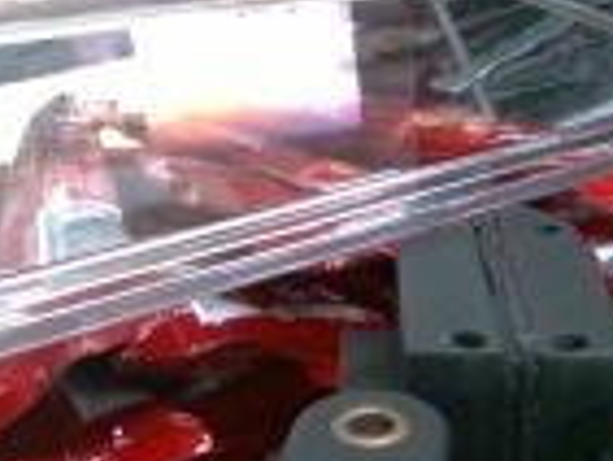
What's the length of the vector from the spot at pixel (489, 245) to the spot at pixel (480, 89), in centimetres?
9.3 centimetres.
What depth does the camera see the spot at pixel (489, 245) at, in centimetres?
11.1 centimetres.
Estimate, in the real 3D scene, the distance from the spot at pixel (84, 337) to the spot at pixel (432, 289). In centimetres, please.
3.6 centimetres.
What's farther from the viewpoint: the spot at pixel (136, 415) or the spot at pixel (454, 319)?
The spot at pixel (136, 415).
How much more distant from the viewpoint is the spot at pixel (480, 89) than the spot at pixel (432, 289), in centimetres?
9.9 centimetres.
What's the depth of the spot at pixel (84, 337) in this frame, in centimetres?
10.0 centimetres.
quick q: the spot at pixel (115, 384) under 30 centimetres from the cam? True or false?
True.
